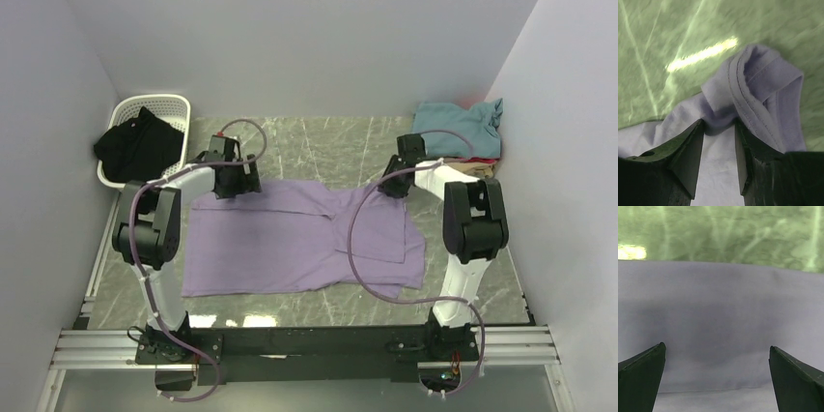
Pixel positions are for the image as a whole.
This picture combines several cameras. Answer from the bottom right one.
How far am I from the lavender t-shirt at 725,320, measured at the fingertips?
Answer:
My estimate: 2.8 cm.
